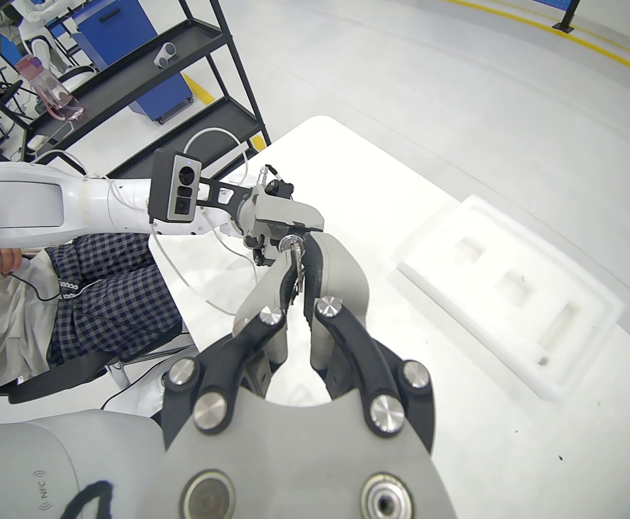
> Estimate the camera's range to the key located at <298, 260>. Answer in cm.
11.9 cm
> Estimate the camera's range to the white foam tray located at <511, 294>. Answer in cm.
36.7 cm
> Estimate the camera's range to the spot at <546, 415>. Answer in cm.
31.3 cm
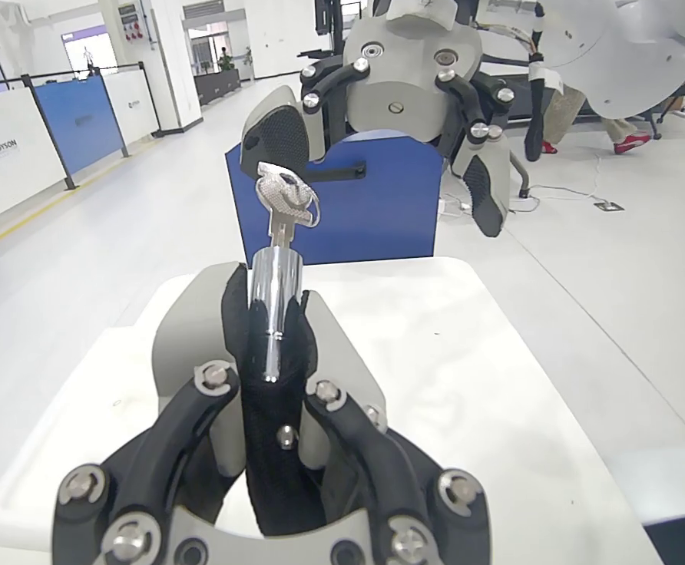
> Estimate the camera's range to the spot at <279, 393>. Answer in cm.
10.6 cm
> Estimate the camera's range to the key located at <283, 193>. Answer in cm.
14.3 cm
> Estimate the camera's range to the spot at <528, 344>. Answer in cm.
143.1 cm
